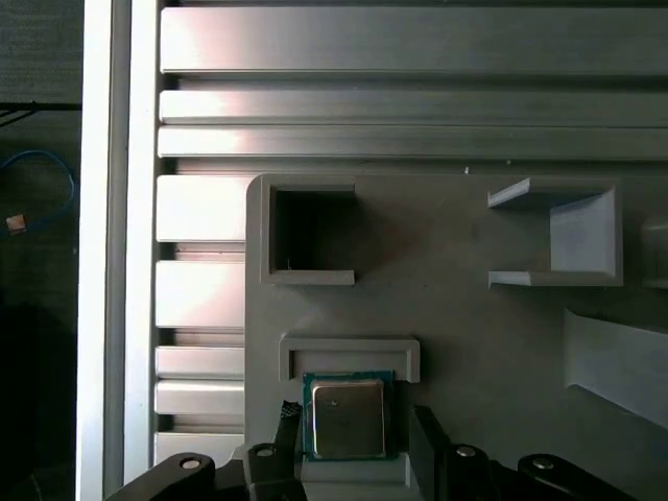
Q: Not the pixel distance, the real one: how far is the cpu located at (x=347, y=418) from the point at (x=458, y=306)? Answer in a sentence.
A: A string stretched from the cpu located at (x=347, y=418) to the point at (x=458, y=306) would measure 6.8 cm.
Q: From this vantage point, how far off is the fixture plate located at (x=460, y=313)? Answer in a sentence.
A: The image puts the fixture plate located at (x=460, y=313) at a depth of 18.3 cm.
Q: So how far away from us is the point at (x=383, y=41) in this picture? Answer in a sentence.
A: The distance between the lens and the point at (x=383, y=41) is 19.2 cm.
